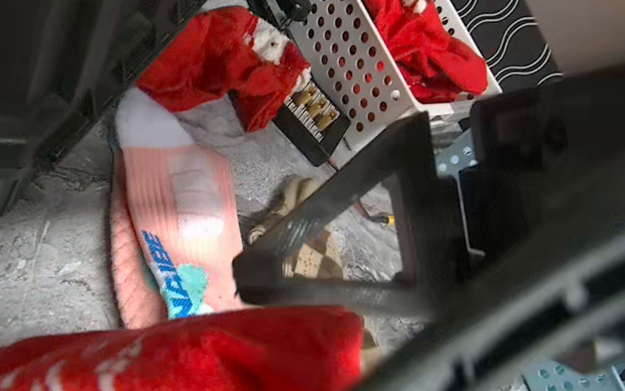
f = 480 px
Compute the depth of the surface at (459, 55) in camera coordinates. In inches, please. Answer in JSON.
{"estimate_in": 21.4}
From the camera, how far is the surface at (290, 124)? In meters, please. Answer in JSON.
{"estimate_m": 0.444}
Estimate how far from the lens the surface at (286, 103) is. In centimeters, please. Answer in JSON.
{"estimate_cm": 44.0}
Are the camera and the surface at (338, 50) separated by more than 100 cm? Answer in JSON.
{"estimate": false}
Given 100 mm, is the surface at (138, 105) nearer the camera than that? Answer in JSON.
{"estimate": false}
